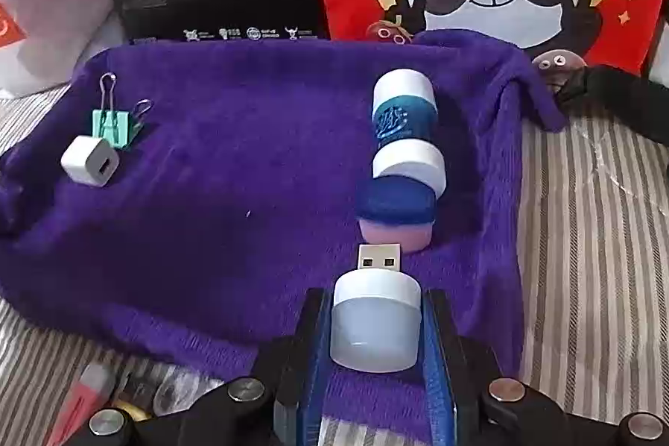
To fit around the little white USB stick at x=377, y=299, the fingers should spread 2.2cm.
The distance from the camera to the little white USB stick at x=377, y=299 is 10.8cm.
